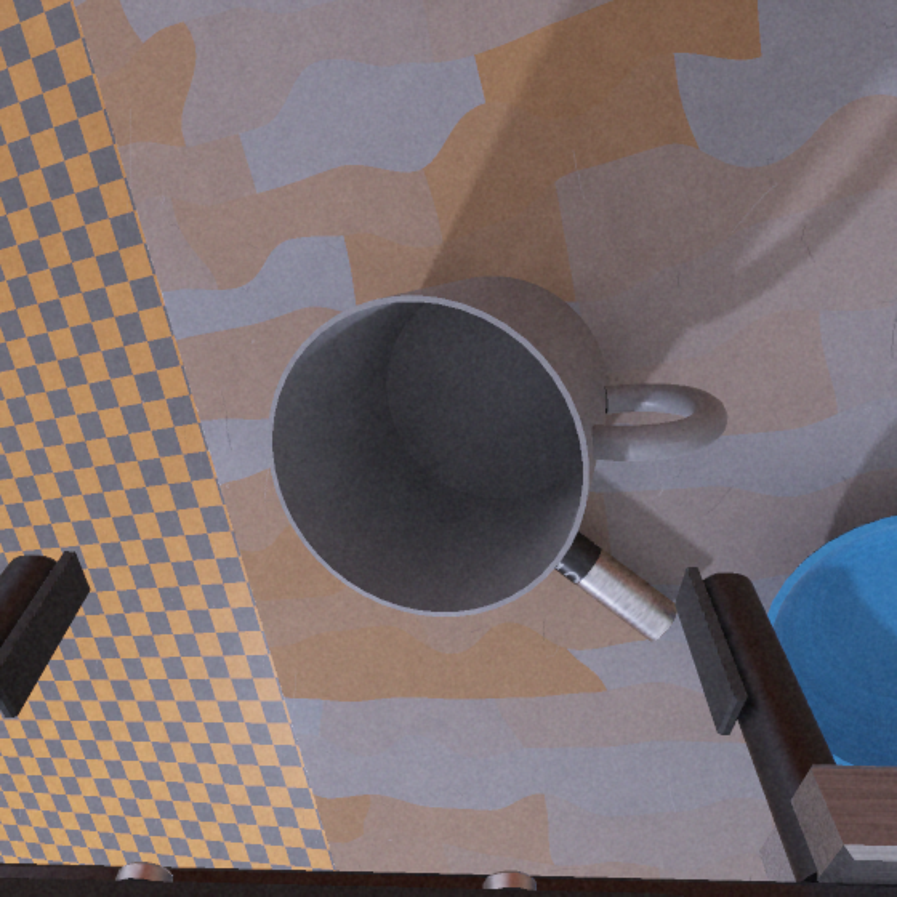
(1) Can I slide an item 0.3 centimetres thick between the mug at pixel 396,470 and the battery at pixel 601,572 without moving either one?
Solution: Yes
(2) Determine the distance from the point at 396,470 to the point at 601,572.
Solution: Approx. 9.0 centimetres
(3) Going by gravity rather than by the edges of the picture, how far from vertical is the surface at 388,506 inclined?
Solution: Approx. 1 degree
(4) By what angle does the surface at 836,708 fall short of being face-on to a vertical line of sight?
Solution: Approx. 51 degrees
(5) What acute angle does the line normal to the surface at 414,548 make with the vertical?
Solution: Approx. 90 degrees
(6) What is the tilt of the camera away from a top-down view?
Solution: Approx. 24 degrees
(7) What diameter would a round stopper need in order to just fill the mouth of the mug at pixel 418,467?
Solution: Approx. 9.1 centimetres
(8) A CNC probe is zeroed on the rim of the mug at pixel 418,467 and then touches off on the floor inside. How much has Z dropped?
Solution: Approx. 9.1 centimetres
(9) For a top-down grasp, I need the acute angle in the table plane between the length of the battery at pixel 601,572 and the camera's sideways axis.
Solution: Approx. 34 degrees
